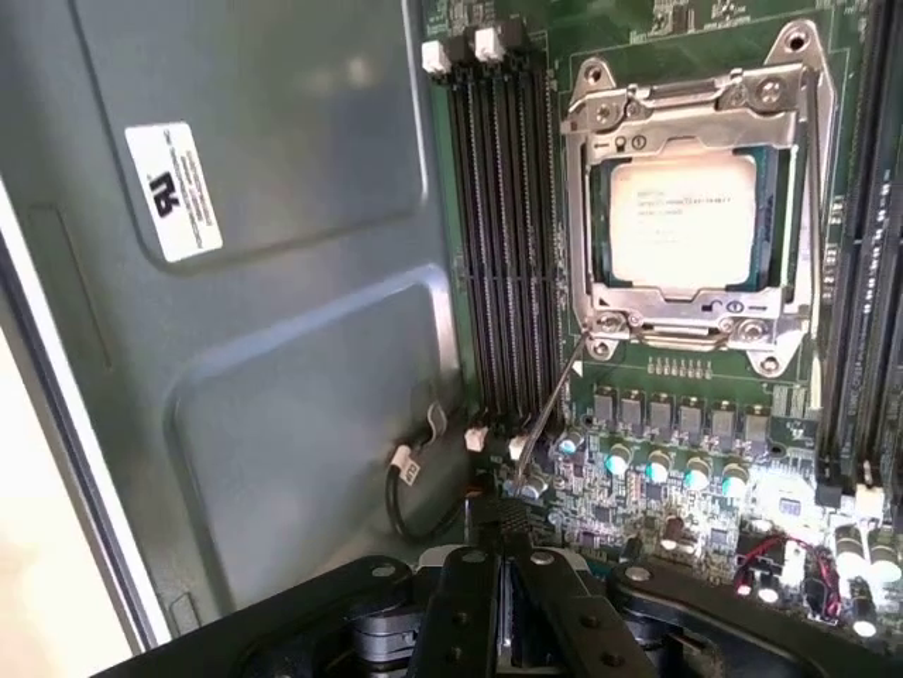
Question: How many centimetres is the white sticker from the camera along each axis? The axes are x forward, y left, z up; give signed x, y, z.
Answer: 13.0, 6.5, 3.6

Question: What is the position of the thin metal locking lever in centimetres, measured from the camera along the axes x forward, y left, z up?
Answer: 21.8, -4.1, -1.7

